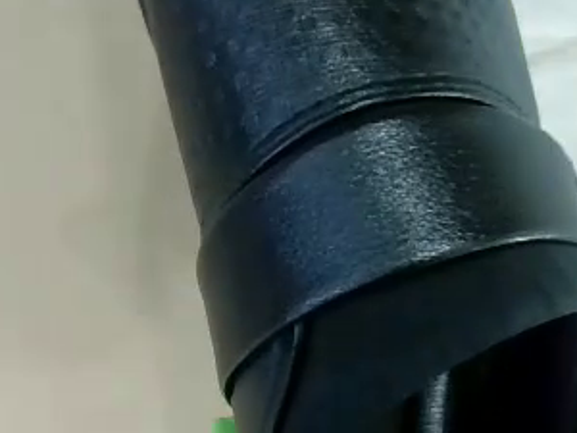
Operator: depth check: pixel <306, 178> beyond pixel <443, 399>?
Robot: no
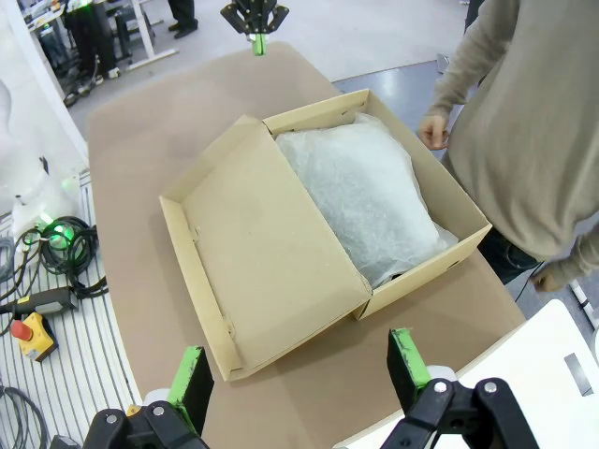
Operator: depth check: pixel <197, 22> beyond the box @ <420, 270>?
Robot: yes
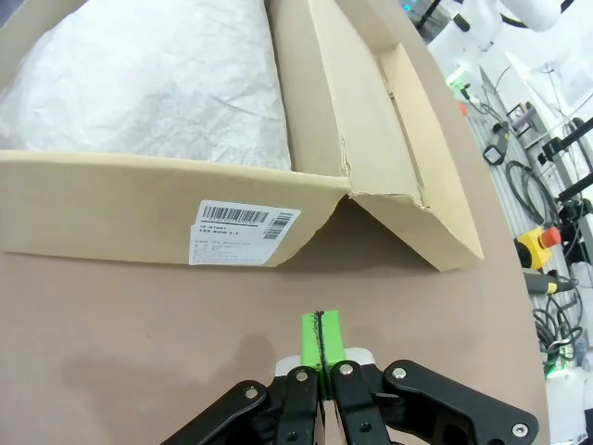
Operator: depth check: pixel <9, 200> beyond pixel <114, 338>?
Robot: no
